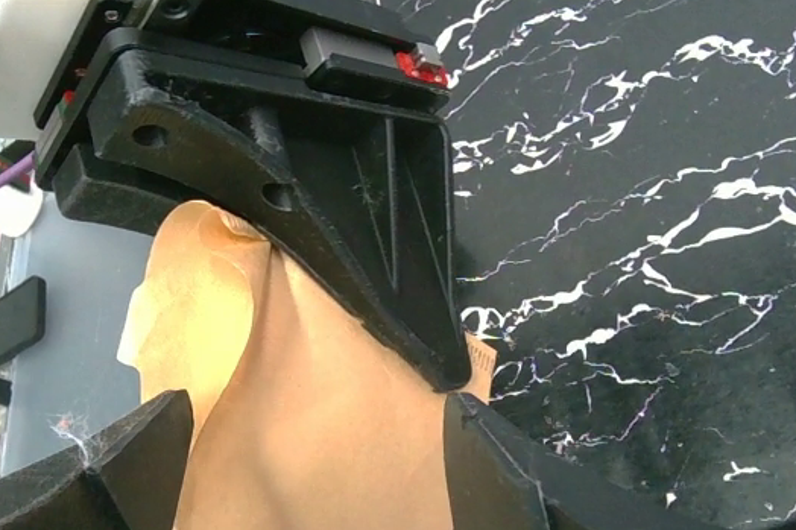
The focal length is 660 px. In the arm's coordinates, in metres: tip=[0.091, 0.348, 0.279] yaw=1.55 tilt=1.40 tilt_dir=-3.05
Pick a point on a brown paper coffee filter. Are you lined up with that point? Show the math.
Brown paper coffee filter: at (315, 518)
Spot straight below the gripper: (393, 448)
Offset right in the image ≈ -0.016 m
Offset up in the image ≈ -0.019 m
Image right, in the arm's axes = (cos(yaw), sin(yaw)) = (cos(1.55), sin(1.55)) = (0.021, 1.000)
Image up, in the arm's axes = (-sin(yaw), cos(yaw)) = (-1.000, 0.021)
Move = offset right × image right + offset up × image up = -0.016 × (0.021, 1.000) + (-0.019) × (-1.000, 0.021) = (0.019, -0.016) m
Target = tip + move = (0.091, 0.348) + (0.019, -0.016) = (0.110, 0.332) m
Length of the move = √(0.019² + (-0.016)²) = 0.025 m
Lined up (within 0.02 m)? 0.025 ≥ 0.02, so no
